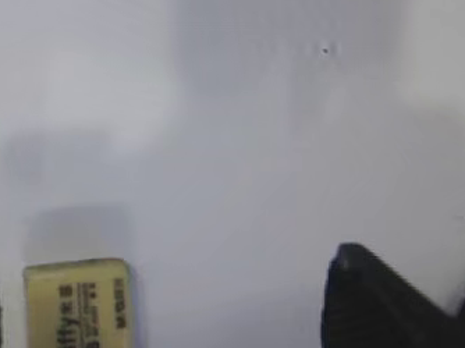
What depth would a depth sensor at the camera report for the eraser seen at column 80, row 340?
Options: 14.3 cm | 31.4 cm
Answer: 14.3 cm
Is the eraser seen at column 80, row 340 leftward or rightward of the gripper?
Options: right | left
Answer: left
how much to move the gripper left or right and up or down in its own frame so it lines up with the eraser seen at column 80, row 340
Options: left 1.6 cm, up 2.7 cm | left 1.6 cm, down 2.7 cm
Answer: left 1.6 cm, down 2.7 cm
